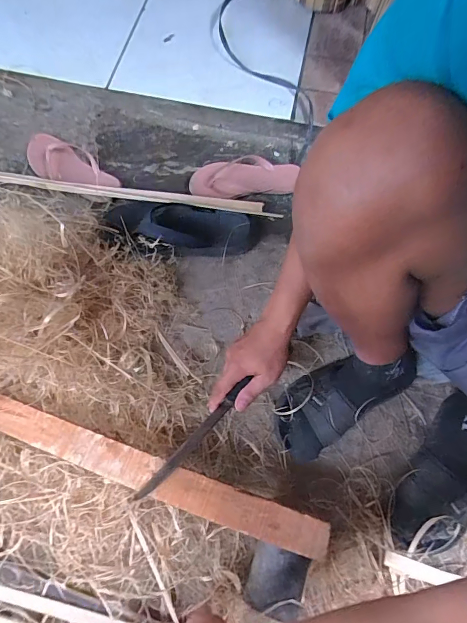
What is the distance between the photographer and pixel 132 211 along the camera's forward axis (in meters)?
0.722

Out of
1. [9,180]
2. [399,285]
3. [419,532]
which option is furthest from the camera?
[9,180]

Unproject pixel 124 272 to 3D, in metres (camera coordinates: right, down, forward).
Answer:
(-0.197, -0.070, 0.684)

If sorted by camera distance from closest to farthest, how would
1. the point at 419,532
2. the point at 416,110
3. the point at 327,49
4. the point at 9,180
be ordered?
the point at 416,110 < the point at 419,532 < the point at 9,180 < the point at 327,49

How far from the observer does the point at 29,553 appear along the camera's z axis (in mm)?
539

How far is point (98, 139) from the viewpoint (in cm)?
82.2

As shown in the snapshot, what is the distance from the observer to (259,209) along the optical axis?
72.9 cm

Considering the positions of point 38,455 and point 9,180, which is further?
point 9,180

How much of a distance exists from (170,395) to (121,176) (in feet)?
1.538

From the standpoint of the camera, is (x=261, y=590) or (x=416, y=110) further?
(x=261, y=590)

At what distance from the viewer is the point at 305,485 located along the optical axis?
0.596m

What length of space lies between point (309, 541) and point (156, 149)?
0.775 meters

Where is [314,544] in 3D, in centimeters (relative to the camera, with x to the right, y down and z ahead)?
(10.6, 30.5, 49.6)

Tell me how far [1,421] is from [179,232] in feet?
1.362

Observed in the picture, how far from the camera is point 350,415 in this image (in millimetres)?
565

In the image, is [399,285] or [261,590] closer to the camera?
[399,285]

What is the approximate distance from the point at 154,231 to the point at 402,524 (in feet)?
2.018

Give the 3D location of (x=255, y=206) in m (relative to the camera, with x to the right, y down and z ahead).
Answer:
(0.043, -0.203, 0.733)

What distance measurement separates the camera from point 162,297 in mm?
699

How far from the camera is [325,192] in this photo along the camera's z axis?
0.246m

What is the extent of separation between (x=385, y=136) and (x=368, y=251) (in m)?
0.072

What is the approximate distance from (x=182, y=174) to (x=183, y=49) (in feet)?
1.187

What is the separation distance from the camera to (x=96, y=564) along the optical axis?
1.739 ft
